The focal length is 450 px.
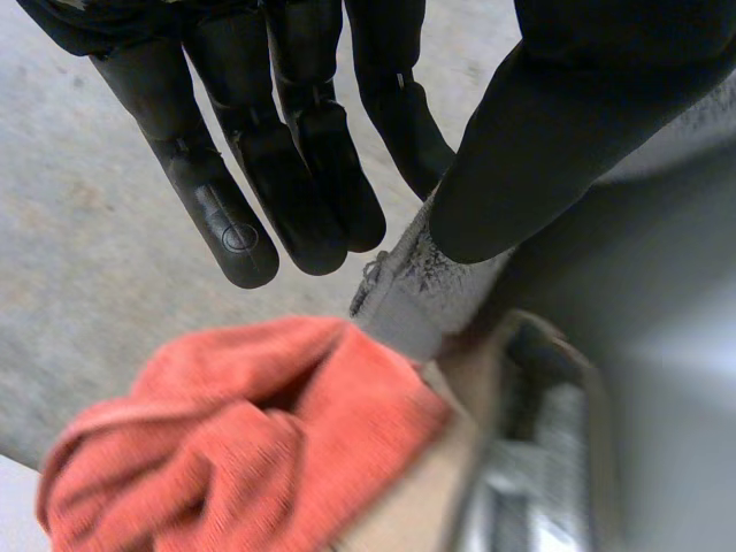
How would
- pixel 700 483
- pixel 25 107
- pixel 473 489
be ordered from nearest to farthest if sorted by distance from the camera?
1. pixel 700 483
2. pixel 473 489
3. pixel 25 107

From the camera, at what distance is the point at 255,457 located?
228mm

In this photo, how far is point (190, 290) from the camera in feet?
1.957

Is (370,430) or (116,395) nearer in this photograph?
(370,430)

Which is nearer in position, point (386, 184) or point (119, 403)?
point (119, 403)

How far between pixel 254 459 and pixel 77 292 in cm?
46.6

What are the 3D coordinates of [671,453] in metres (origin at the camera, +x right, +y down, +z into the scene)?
(0.116, 0.067, 0.172)

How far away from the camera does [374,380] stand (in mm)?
295

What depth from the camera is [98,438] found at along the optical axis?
0.259 meters

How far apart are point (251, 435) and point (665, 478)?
0.613 ft

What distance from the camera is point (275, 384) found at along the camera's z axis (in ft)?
0.994

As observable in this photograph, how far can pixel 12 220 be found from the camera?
21.52 inches

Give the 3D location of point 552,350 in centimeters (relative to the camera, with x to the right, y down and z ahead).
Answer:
(8.8, 3.4, 21.6)

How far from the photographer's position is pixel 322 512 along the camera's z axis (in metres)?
0.201

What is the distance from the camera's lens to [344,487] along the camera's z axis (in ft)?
0.660

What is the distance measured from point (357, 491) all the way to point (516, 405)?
89 millimetres

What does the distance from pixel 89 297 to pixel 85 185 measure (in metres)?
0.141

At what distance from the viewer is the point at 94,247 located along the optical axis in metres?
0.568

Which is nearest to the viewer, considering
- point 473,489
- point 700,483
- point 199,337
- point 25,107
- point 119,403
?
point 700,483

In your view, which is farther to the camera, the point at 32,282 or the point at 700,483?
the point at 32,282

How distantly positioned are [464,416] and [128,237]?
0.527m

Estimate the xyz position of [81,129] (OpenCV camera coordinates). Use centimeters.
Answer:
(-36.1, -18.9, 56.0)
